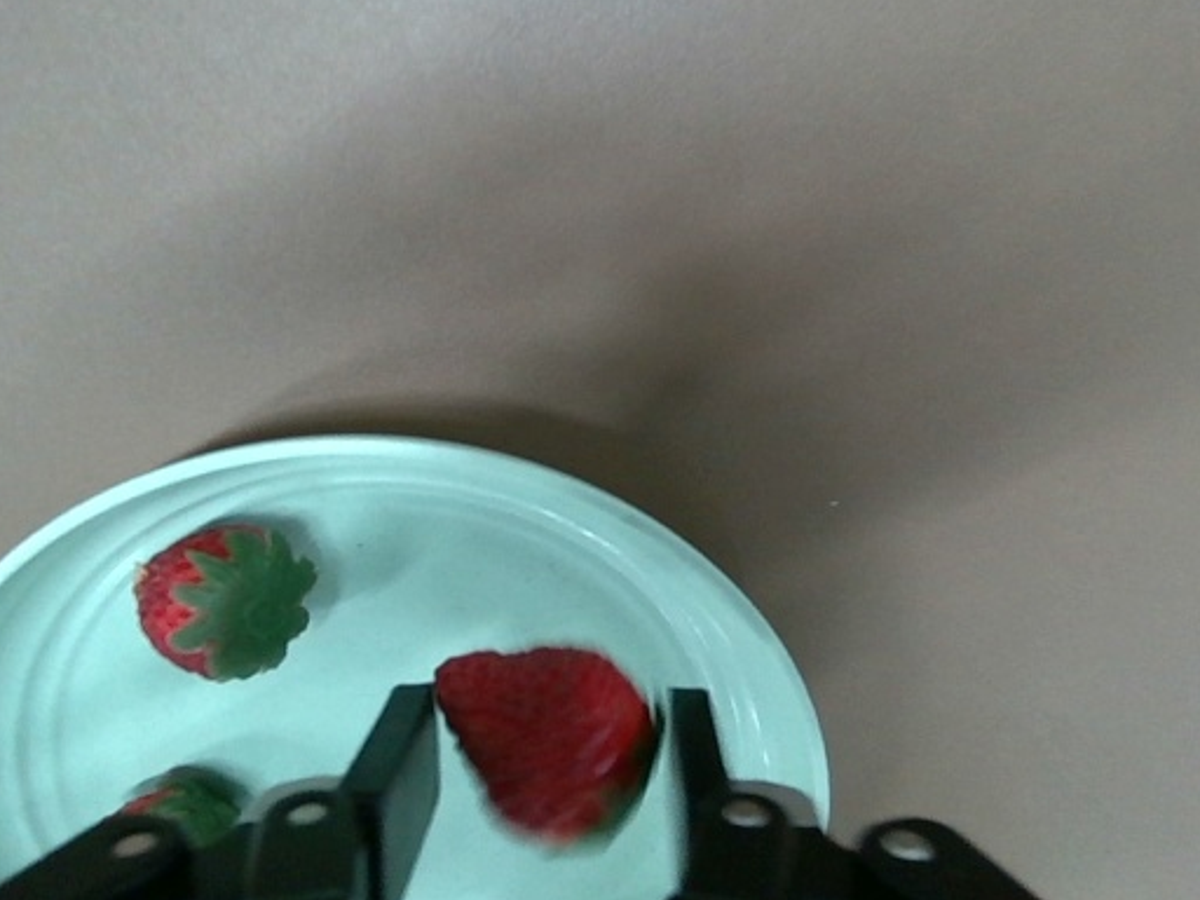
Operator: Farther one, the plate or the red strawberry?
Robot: That would be the plate.
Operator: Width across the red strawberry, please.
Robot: 2.8 centimeters
